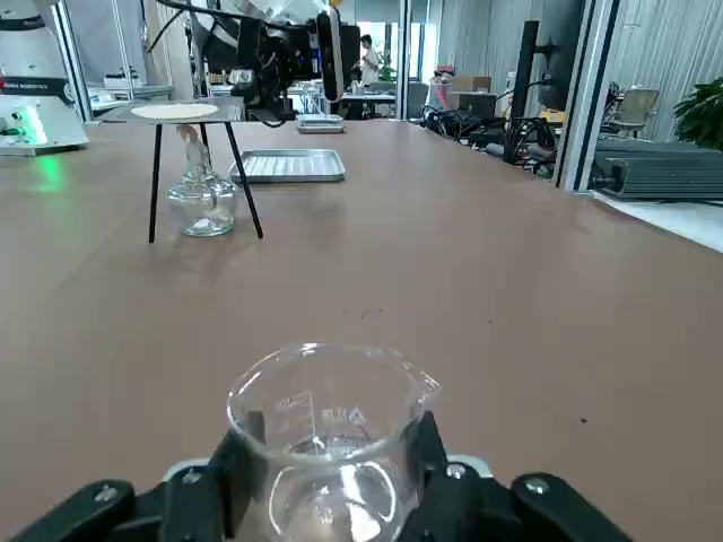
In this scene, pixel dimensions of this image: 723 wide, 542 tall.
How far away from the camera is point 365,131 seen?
1384 mm

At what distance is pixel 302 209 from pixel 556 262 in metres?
0.320

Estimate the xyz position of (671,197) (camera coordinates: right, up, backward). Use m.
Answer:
(0.499, 0.123, -0.701)

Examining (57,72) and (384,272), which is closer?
(384,272)

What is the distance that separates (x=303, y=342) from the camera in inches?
11.59

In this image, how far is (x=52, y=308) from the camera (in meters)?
0.331

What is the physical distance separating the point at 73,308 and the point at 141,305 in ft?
0.164

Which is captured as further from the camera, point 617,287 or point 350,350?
point 617,287

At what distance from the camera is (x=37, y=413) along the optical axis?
22.9cm

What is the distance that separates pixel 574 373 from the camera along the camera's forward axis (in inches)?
10.61

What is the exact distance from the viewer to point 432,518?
0.081m

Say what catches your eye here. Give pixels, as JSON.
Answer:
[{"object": "tiny clear glass alcohol lamp", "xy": [200, 203]}, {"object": "thin black wire tripod", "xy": [246, 186]}, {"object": "small clear glass cylindrical beaker", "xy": [329, 426]}]

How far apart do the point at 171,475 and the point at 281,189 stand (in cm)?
61.0

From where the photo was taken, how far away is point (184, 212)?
0.468 metres

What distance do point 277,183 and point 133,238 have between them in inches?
11.31

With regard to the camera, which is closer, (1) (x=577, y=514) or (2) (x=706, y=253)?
(1) (x=577, y=514)

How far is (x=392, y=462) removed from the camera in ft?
0.447

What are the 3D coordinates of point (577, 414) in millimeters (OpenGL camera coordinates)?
(117, -77, -236)
